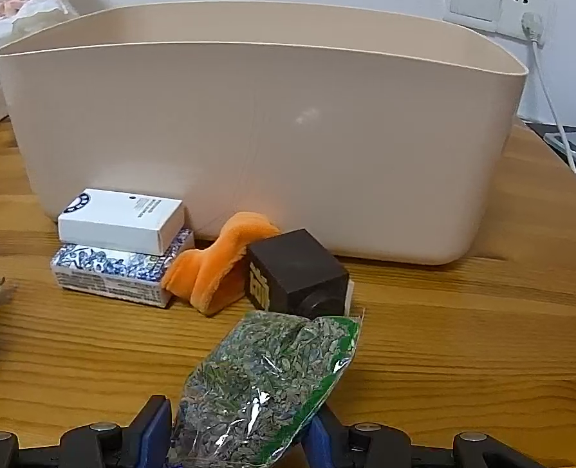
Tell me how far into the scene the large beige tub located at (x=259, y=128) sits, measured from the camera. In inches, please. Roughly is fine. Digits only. 9
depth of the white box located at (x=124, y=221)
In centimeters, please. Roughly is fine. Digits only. 23
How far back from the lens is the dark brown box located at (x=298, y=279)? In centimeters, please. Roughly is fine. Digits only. 21
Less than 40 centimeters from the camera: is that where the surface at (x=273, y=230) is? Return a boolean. True
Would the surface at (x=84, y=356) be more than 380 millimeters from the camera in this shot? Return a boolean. False
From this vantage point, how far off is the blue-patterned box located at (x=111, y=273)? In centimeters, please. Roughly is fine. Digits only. 22
